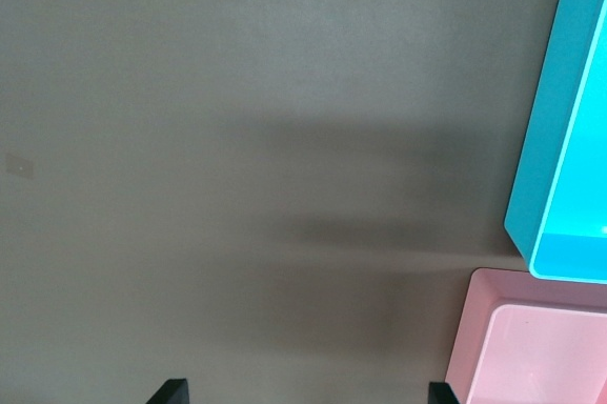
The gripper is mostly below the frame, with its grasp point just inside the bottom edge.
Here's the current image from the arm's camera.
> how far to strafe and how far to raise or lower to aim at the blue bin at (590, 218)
Right: 30.4 centimeters, up: 5.3 centimeters.
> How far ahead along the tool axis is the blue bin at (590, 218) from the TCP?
Approx. 30.9 centimeters.
